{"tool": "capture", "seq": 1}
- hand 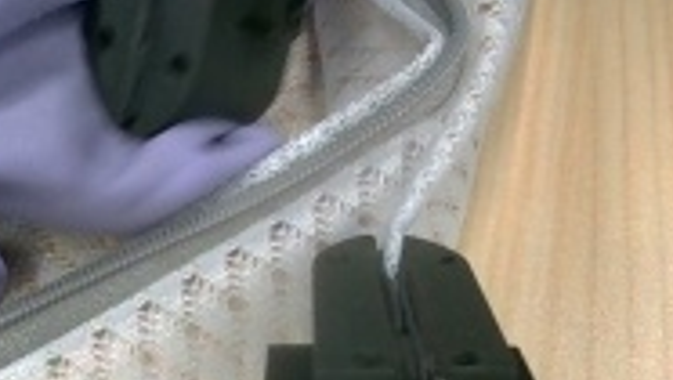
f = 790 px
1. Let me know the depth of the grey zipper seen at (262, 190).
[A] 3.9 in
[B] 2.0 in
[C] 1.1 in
[A]
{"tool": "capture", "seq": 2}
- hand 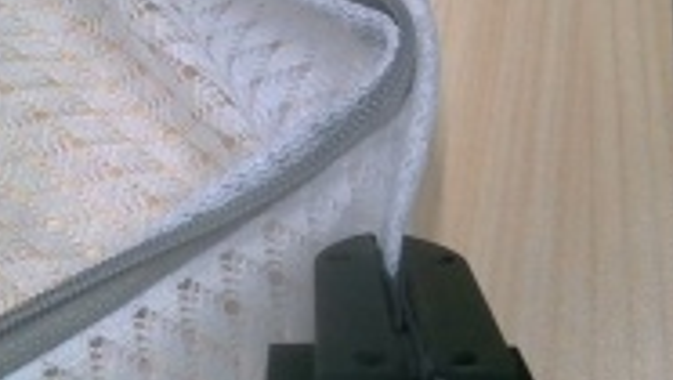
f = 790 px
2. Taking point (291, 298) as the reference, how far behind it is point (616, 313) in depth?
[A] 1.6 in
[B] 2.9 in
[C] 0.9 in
[C]
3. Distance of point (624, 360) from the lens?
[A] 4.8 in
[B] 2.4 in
[A]
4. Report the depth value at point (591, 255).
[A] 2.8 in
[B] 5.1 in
[B]
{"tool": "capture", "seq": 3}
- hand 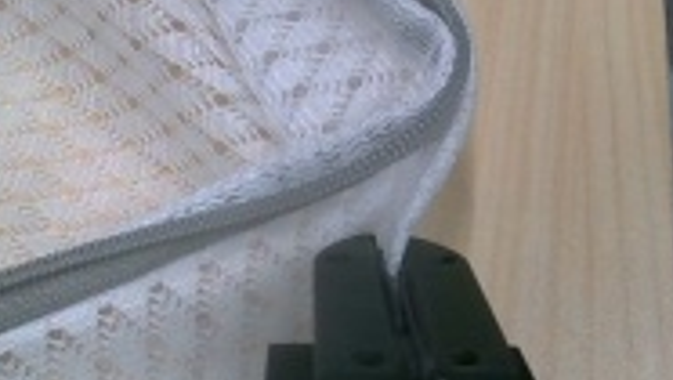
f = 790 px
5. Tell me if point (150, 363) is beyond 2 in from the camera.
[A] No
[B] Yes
[B]
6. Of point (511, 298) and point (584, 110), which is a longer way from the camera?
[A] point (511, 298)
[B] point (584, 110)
[B]
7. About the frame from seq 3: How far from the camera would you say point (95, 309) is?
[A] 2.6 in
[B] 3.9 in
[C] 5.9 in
[B]
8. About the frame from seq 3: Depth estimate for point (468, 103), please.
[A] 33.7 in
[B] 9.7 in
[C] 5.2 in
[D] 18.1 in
[C]
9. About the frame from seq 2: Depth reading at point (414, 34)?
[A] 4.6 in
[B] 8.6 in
[A]
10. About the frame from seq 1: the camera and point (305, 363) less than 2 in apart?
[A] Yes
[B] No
[B]
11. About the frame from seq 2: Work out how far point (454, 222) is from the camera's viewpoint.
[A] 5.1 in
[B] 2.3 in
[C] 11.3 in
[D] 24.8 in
[A]
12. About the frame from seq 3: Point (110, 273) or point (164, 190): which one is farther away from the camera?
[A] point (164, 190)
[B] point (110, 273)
[A]
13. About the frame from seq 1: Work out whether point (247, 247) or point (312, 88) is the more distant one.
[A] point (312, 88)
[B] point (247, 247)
[A]
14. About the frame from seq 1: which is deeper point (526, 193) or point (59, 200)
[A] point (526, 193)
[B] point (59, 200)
[A]
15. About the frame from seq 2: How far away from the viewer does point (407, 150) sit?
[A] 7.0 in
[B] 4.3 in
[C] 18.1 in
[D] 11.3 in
[B]
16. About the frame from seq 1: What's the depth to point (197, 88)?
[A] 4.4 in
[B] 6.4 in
[A]
